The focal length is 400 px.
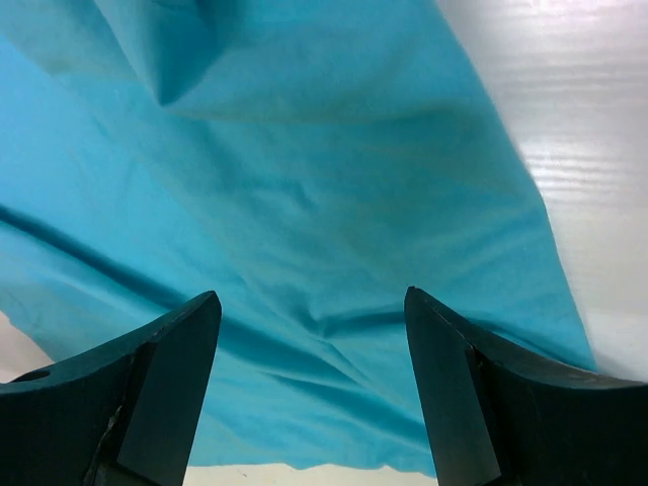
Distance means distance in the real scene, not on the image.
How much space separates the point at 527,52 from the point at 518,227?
0.228ft

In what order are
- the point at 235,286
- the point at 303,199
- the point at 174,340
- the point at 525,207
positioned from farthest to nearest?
the point at 235,286, the point at 303,199, the point at 525,207, the point at 174,340

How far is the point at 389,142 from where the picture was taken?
0.544 ft

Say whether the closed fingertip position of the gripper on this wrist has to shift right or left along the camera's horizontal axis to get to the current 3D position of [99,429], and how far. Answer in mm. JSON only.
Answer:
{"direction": "left", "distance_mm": 36}

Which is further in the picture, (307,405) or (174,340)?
(307,405)

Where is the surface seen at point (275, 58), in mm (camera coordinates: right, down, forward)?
(-18, -69, 147)

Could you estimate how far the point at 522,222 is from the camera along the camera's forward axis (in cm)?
17.0

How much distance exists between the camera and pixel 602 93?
139 mm

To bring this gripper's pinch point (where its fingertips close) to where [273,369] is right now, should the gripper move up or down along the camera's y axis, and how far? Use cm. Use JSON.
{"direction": "down", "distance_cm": 6.0}

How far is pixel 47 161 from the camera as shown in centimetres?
22.3

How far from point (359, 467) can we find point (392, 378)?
11.9 cm

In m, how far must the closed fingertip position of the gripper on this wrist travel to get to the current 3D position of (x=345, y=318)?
0.078

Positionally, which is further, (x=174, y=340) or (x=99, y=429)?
(x=174, y=340)

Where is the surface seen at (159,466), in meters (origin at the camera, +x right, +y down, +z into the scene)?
(-0.040, 0.053, 0.095)

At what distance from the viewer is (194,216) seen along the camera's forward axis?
0.215 meters

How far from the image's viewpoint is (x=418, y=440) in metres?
0.265

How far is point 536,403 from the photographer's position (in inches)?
2.22

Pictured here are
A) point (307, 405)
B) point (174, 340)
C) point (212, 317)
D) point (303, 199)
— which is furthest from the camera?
point (307, 405)

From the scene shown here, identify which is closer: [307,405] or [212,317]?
[212,317]

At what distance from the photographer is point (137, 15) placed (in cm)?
11.8

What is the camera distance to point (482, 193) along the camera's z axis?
167mm

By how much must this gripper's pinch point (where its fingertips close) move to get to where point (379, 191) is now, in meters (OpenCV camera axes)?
(0.029, -0.043, 0.030)

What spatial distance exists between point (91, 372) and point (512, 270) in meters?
0.171

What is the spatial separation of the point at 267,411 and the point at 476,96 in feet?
0.832

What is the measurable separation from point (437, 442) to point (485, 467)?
35mm

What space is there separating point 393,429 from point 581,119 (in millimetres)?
213

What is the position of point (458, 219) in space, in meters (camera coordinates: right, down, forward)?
(0.058, -0.012, 0.177)
